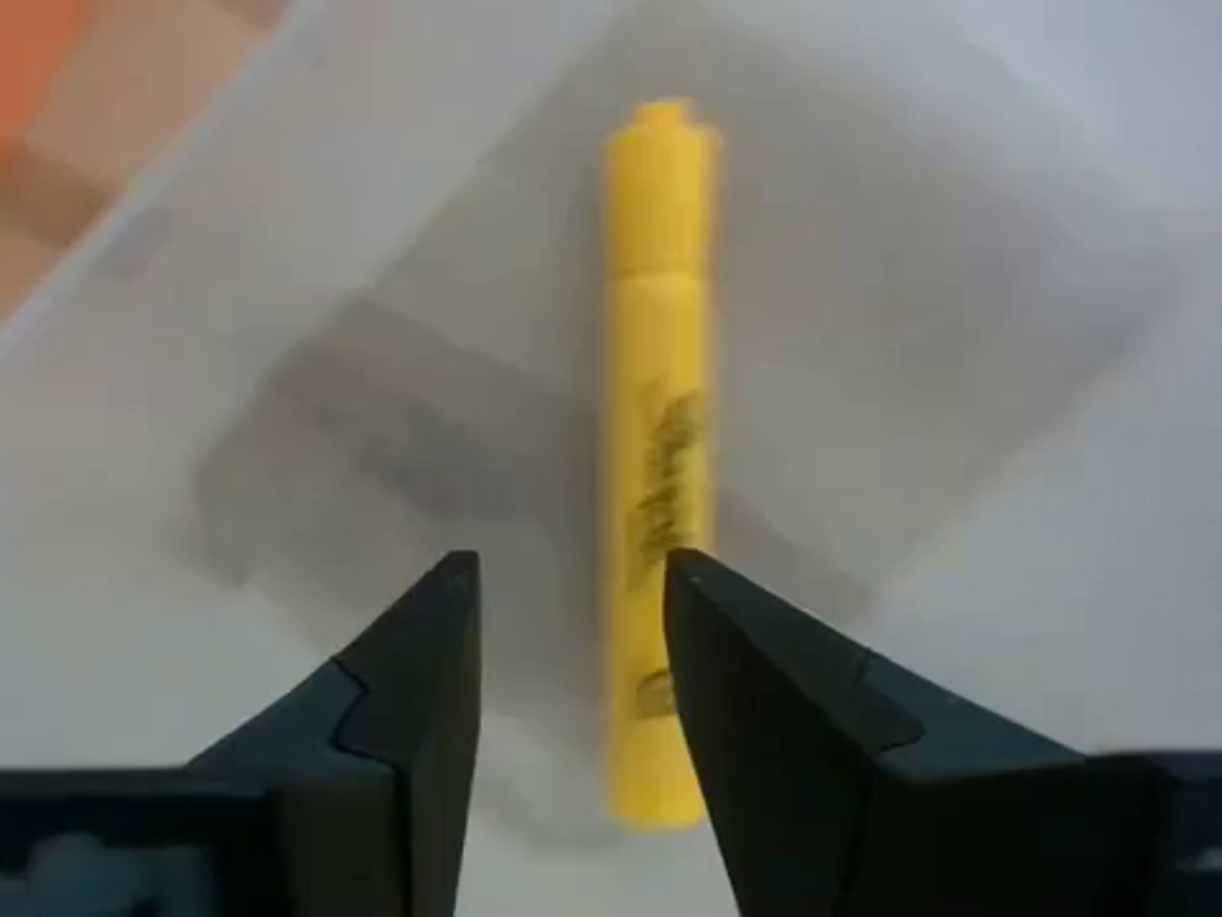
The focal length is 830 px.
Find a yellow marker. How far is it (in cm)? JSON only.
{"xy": [663, 149], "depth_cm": 13.9}
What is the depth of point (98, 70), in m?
0.16
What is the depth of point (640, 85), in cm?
15.3
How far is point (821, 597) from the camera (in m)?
0.16
